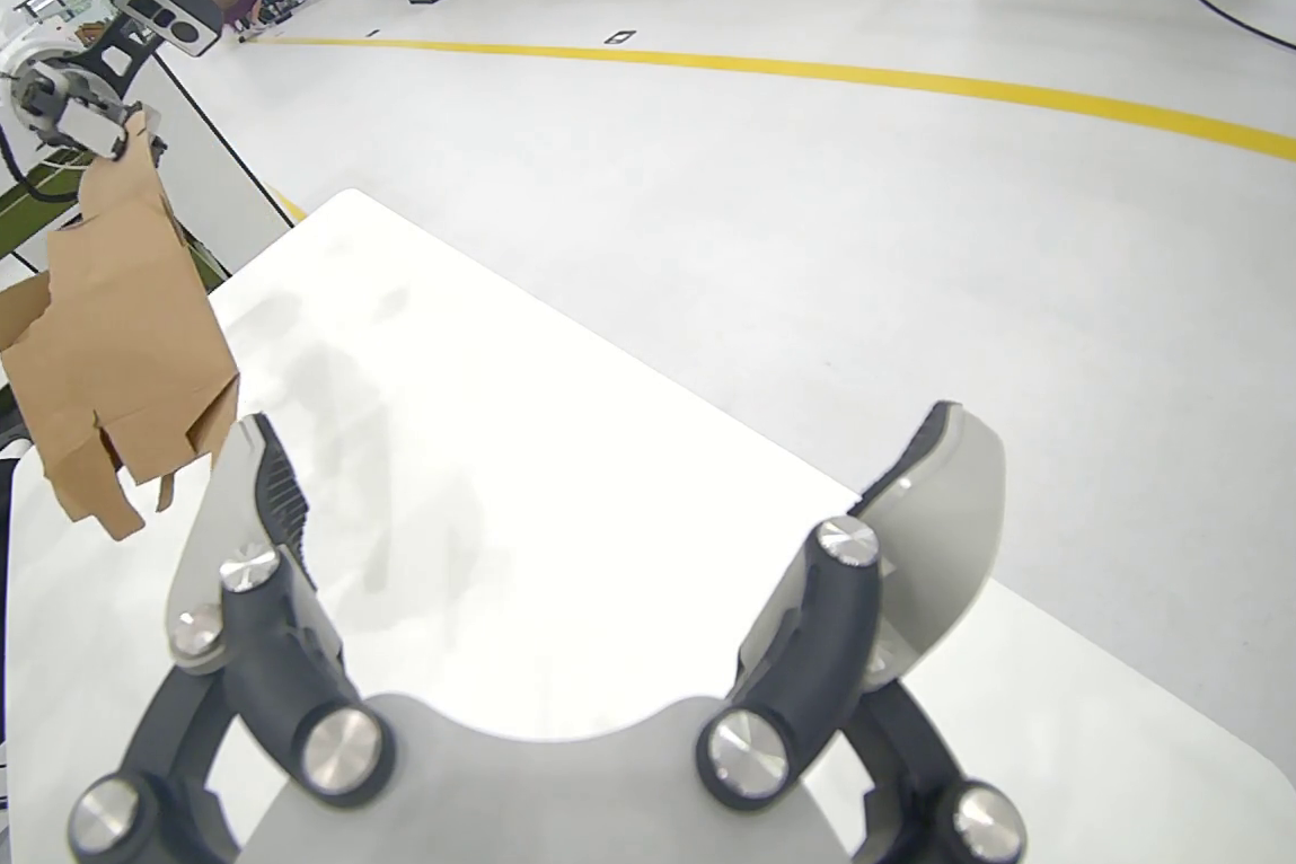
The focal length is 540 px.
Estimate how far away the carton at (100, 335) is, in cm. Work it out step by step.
Actual span ≈ 12.1 cm
Edges: (5, 371), (205, 297)
Span in pixels = sqrt((205 - 5)^2 + (371 - 297)^2) = 213 px
Depth = focal length * actual span / span in pixels = 540 * 12.1 / 213 = 30.7 cm
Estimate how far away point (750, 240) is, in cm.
133.7
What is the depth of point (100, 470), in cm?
28.6
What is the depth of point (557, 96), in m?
2.166
